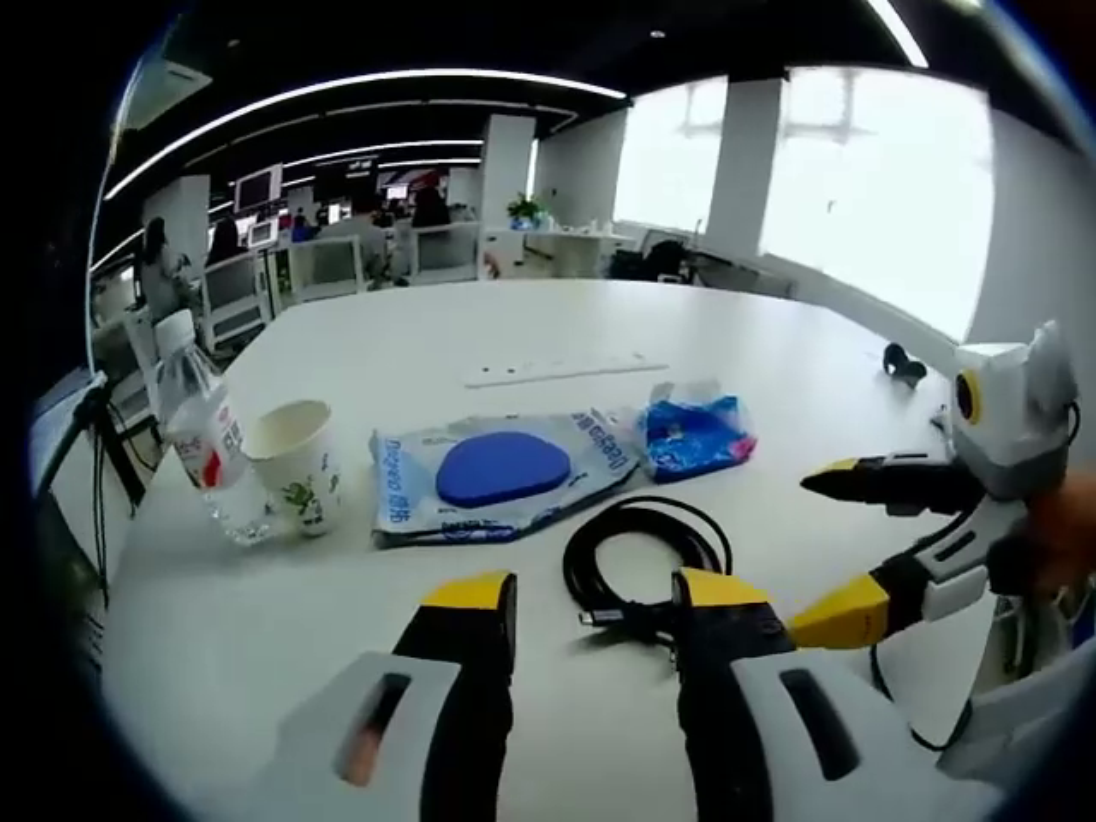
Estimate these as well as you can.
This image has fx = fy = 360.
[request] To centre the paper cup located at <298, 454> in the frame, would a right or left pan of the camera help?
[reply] left
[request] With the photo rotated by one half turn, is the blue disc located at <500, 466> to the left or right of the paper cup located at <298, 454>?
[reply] left
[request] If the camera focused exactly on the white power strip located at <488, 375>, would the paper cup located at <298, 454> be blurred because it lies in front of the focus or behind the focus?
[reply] in front of the focus
